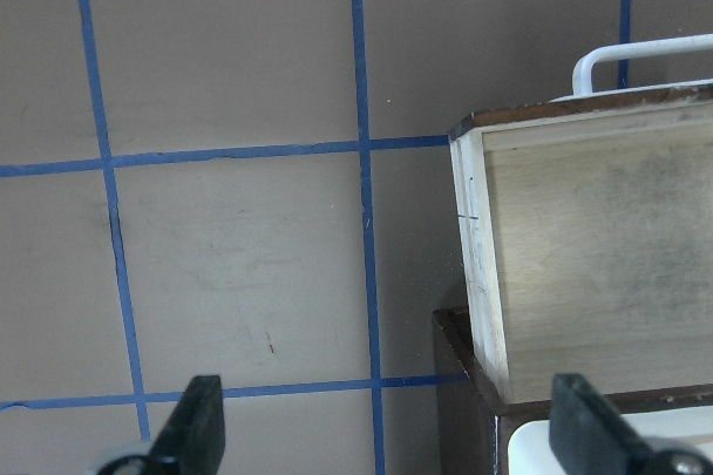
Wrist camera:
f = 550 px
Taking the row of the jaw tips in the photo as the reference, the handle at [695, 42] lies above it.
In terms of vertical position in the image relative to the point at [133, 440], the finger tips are further up.
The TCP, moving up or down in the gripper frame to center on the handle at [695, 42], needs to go 0.13 m up.
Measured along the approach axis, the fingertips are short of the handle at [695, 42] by 0.24 m.
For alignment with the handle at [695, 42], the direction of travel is right.
